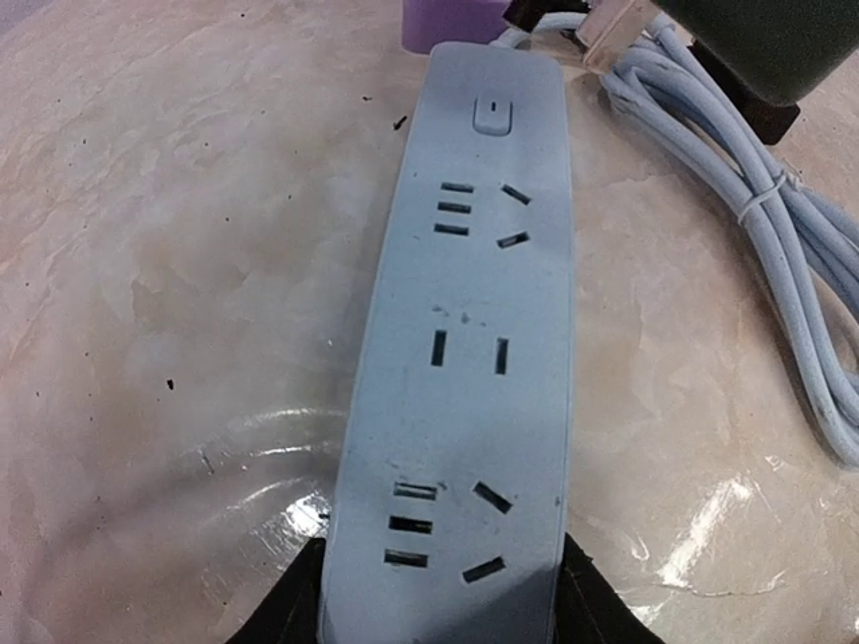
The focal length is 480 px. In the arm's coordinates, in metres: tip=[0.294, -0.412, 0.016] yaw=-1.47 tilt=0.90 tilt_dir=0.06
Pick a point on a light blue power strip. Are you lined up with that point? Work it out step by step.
Light blue power strip: pixel (448, 522)
Going straight down, the gripper lands at: (436, 557)
Gap right in the image: about 0.001 m
Gap up in the image: about 0.007 m
Image right, in the arm's axes = (cos(yaw), sin(yaw)) = (cos(-1.47), sin(-1.47)) = (0.101, -0.995)
Image up, in the arm's axes = (-sin(yaw), cos(yaw)) = (0.995, 0.101)
Move = gap right * image right + gap up * image up = 0.001 * (0.101, -0.995) + 0.007 * (0.995, 0.101) = (0.007, 0.000) m
New position = tip + move = (0.294, -0.412) + (0.007, 0.000) = (0.301, -0.412) m
Length of the move = sqrt(0.007^2 + 0.000^2) = 0.007 m
Lined up (within 0.02 m)? 0.007 < 0.02, so yes
